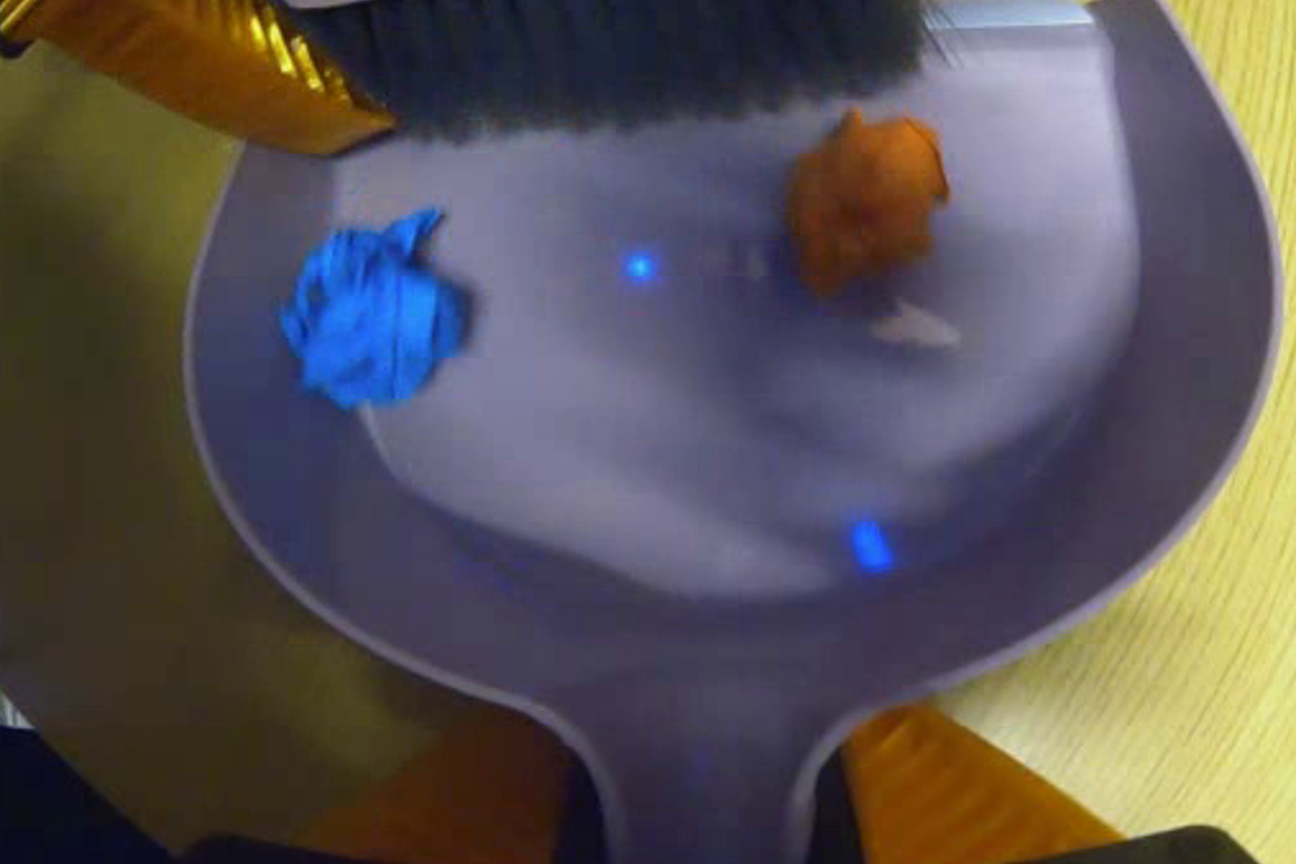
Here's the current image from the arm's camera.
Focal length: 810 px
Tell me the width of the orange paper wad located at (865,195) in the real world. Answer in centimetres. approximately 3.3 cm
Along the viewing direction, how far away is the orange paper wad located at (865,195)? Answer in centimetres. approximately 15.0 cm
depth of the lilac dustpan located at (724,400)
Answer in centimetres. approximately 15.4 cm
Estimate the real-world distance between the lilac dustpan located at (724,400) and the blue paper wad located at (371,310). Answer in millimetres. approximately 76 mm
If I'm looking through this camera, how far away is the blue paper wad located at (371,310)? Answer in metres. approximately 0.160 m
